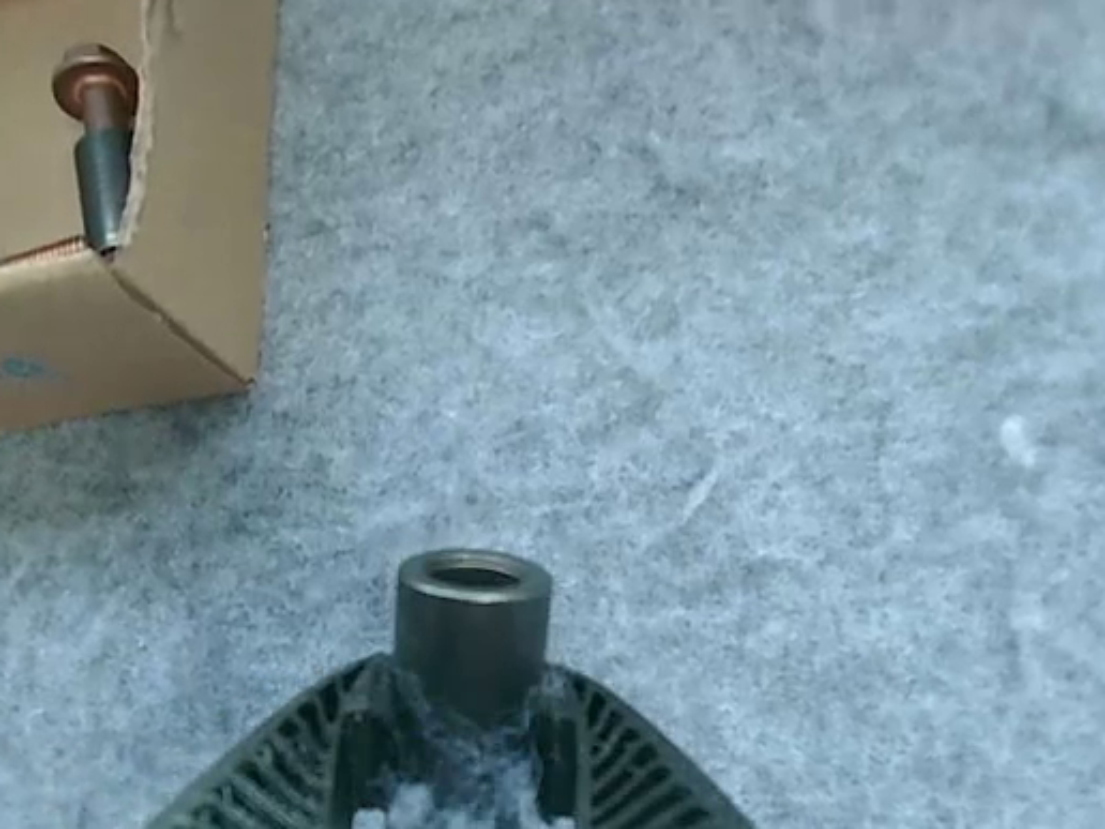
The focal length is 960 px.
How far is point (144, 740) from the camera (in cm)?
19.0
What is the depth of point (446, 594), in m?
0.108
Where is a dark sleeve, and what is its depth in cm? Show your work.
Location: (476, 620)
Edges: (462, 714), (478, 550)
Apparent span = sqrt((478 - 462)^2 + (714 - 550)^2) = 165 px
Real span: about 2.0 cm
Depth = focal length * real span / apparent span = 960 * 2.0 / 165 = 11.6 cm
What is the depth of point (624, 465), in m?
0.180
